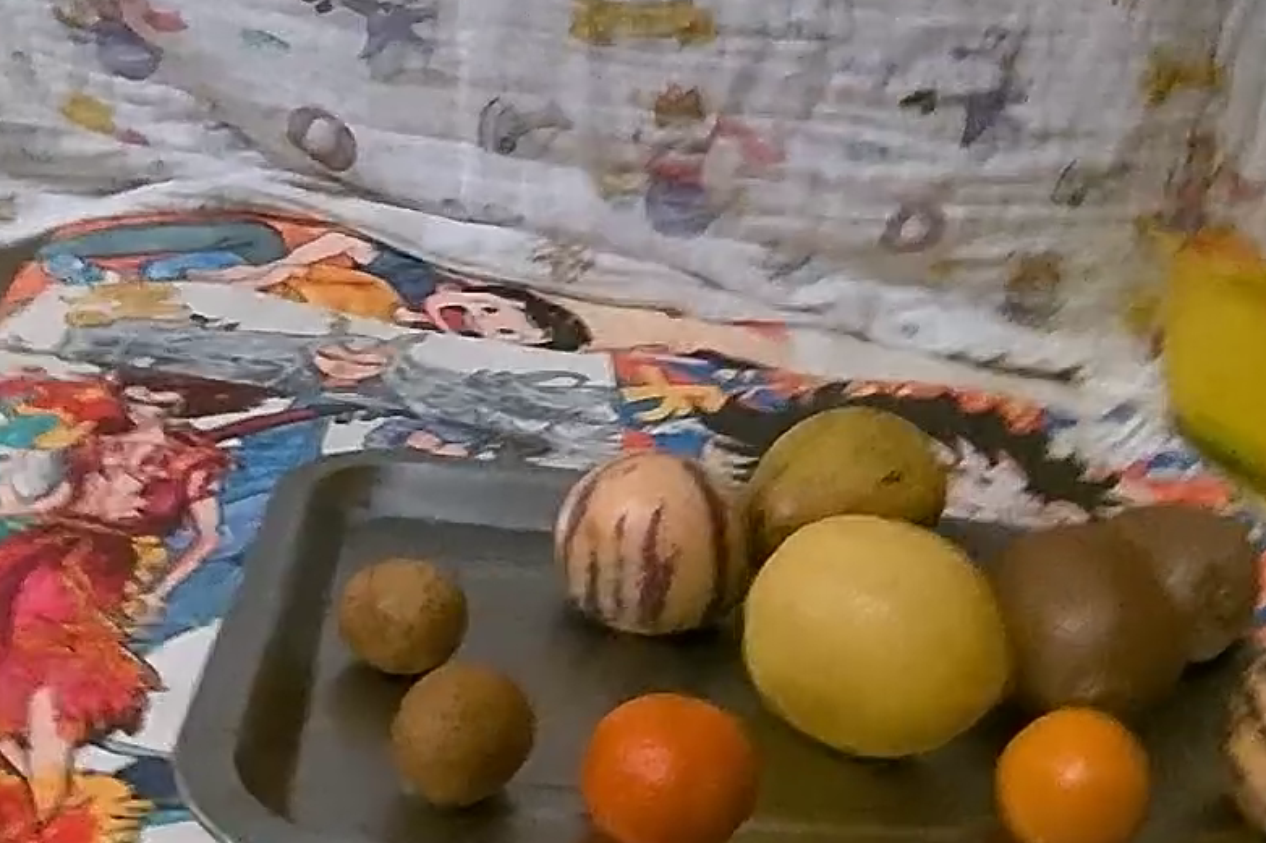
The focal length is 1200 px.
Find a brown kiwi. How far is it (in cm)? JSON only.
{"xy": [1198, 554], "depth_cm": 31.2}
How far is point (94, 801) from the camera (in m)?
0.235
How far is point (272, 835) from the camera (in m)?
0.203
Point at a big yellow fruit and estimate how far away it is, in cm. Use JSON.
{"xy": [875, 643], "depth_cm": 25.0}
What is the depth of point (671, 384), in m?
0.510
